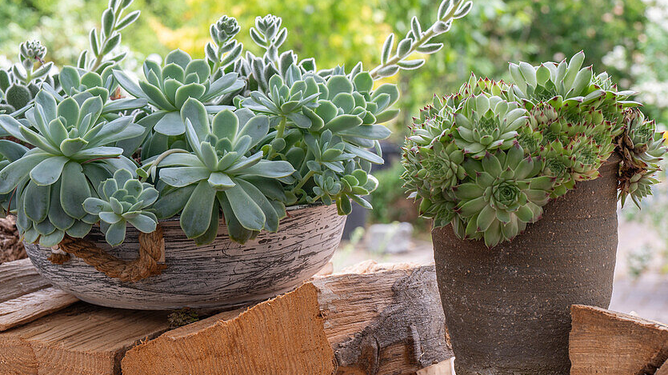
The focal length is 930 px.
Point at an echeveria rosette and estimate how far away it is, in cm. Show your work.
Pixel: (62, 165)
Edge pixels: (29, 241), (92, 96)
Apparent size = √((92 − 29)² + (241 − 96)²) = 158 px
True size ≈ 13.9 cm
Distance = focal length × true size / apparent size = 930 × 13.9 / 158 = 81.8 cm
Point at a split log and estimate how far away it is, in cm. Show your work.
Pixel: (306, 337)
Edge pixels: (122, 369), (442, 311)
Apparent size = √((442 − 122)² + (369 − 311)²) = 325 px
True size ≈ 28.3 cm
Distance = focal length × true size / apparent size = 930 × 28.3 / 325 = 81.0 cm
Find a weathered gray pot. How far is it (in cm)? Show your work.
Pixel: (207, 266)
Edge pixels: (51, 282), (337, 245)
Apparent size = √((337 − 51)² + (282 − 245)²) = 288 px
True size ≈ 27.0 cm
Distance = focal length × true size / apparent size = 930 × 27.0 / 288 = 87.2 cm
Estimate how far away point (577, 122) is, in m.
0.755
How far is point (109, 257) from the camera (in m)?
0.842
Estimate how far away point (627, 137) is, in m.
0.770
